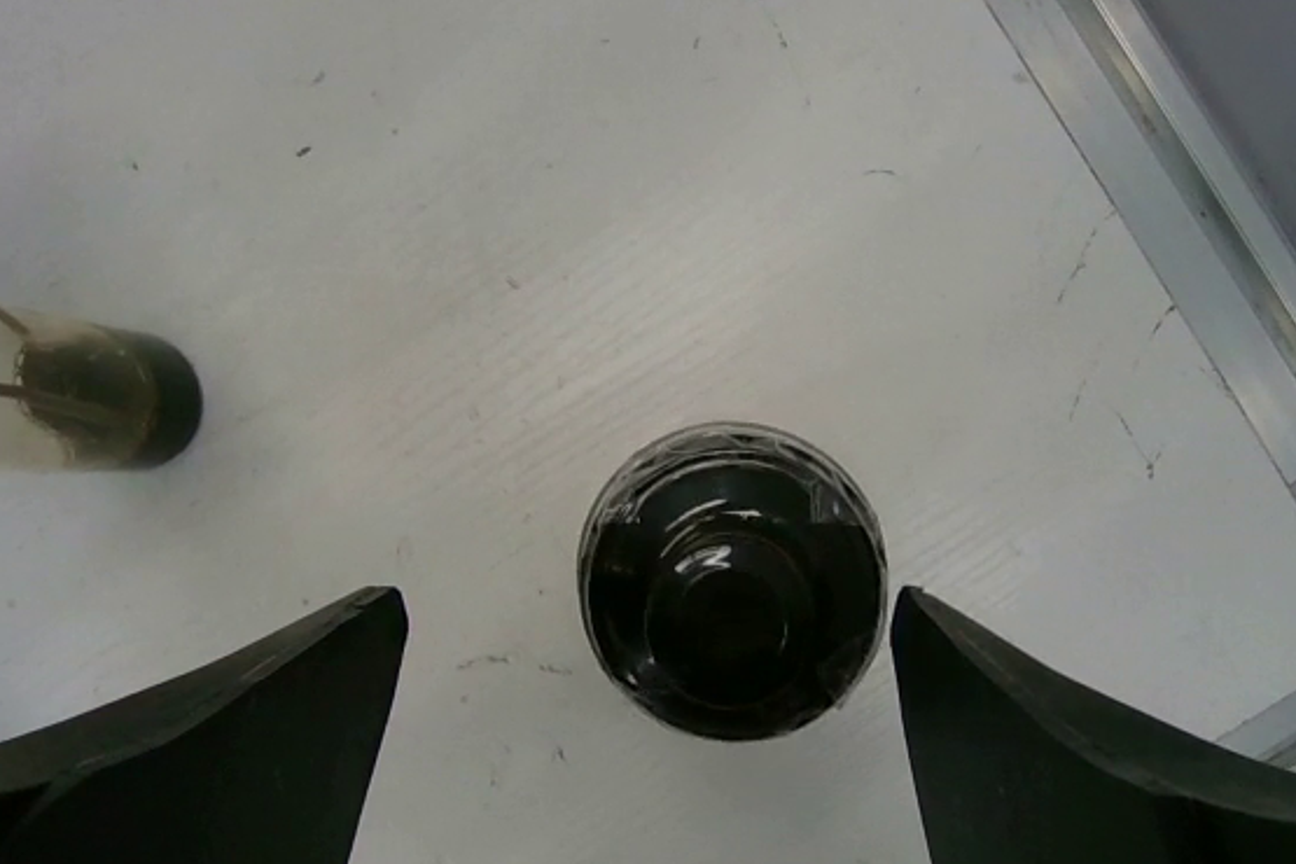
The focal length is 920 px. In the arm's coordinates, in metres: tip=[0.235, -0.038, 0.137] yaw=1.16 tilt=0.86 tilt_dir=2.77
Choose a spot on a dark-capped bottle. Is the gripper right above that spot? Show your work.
Dark-capped bottle: pixel (78, 391)
Spot straight below the gripper: (647, 610)
Error right in the picture ~ -0.145 m
Error up in the picture ~ 0.043 m
Picture right, in the arm's axes = (cos(yaw), sin(yaw)) = (cos(1.16), sin(1.16)) = (0.399, 0.917)
Picture up, in the arm's axes = (-sin(yaw), cos(yaw)) = (-0.917, 0.399)
Move = error right * picture right + error up * picture up = -0.145 * (0.399, 0.917) + 0.043 * (-0.917, 0.399) = (-0.097, -0.116) m
New position = tip + move = (0.235, -0.038) + (-0.097, -0.116) = (0.138, -0.154) m
Distance to move = sqrt((-0.097)**2 + (-0.116)**2) = 0.151 m
Lined up (within 0.02 m)? 0.151 >= 0.02, so no
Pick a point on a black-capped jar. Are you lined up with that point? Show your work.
Black-capped jar: pixel (734, 580)
Spot straight below the gripper: (647, 610)
Error right in the picture ~ 0.015 m
Error up in the picture ~ 0.005 m
Picture right, in the arm's axes = (cos(yaw), sin(yaw)) = (cos(1.16), sin(1.16)) = (0.399, 0.917)
Picture up, in the arm's axes = (-sin(yaw), cos(yaw)) = (-0.917, 0.399)
Move = error right * picture right + error up * picture up = 0.015 * (0.399, 0.917) + 0.005 * (-0.917, 0.399) = (0.001, 0.016) m
New position = tip + move = (0.235, -0.038) + (0.001, 0.016) = (0.236, -0.022) m
Distance to move = sqrt(0.001**2 + 0.016**2) = 0.016 m
Lined up (within 0.02 m)? 0.016 < 0.02, so yes
